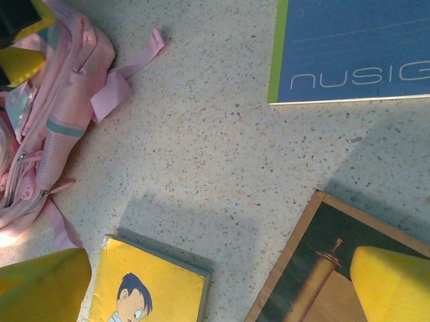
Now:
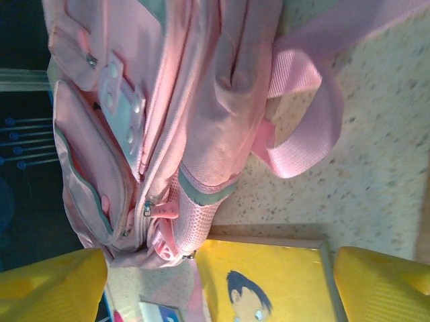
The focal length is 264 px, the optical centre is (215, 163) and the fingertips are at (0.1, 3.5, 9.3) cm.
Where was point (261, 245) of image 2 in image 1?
[165, 261]
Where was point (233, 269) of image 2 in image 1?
[133, 272]
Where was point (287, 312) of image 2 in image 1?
[162, 316]
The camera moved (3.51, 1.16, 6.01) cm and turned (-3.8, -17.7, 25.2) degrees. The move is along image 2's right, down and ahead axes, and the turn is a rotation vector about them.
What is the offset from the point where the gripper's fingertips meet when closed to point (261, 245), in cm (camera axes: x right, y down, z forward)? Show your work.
In image 1: (165, 261)
Lens distortion: small
With the camera's turn undone = (165, 261) rotated by (3.8, 17.7, -25.2) degrees = (287, 237)
Disparity in x = 287 - 261 = 26 px
Pixels from centre = 287 - 215 = 72 px
Depth = (focal length * move right - pixels from centre * move ahead) / disparity = (264 * 3.51 - 72 * 6.01) / 26 = (926.64 - 432.72) / 26 = 493.92 / 26 = 19.0 cm
Right of the camera = (x - centre x) * depth / focal length = (261 - 215) * 19.0 / 264 = 3.3 cm
Down from the camera = (y - centre y) * depth / focal length = (245 - 163) * 19.0 / 264 = 5.9 cm
Offset = (right, down, depth) - fingertips = (3.3, 5.9, 19.0) - (0.1, 3.5, 9.3) = (3.2, 2.4, 9.7) cm
Would the fingertips close on that exact spot? no
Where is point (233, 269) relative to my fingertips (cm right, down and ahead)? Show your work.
In image 1: (133, 272)
Lens distortion: small
With the camera's turn undone = (133, 272) rotated by (3.8, 17.7, -25.2) degrees = (263, 257)
Disparity in x = 263 - 233 = 30 px
Pixels from centre = 263 - 215 = 48 px
Depth = (focal length * move right - pixels from centre * move ahead) / disparity = (264 * 3.51 - 48 * 6.01) / 30 = (926.64 - 288.48) / 30 = 638.16 / 30 = 21.3 cm
Right of the camera = (x - centre x) * depth / focal length = (233 - 215) * 21.3 / 264 = 1.5 cm
Down from the camera = (y - centre y) * depth / focal length = (269 - 163) * 21.3 / 264 = 8.6 cm
Offset = (right, down, depth) - fingertips = (1.5, 8.6, 21.3) - (0.1, 3.5, 9.3) = (1.4, 5.1, 12.0) cm
Would the fingertips close on that exact spot? no
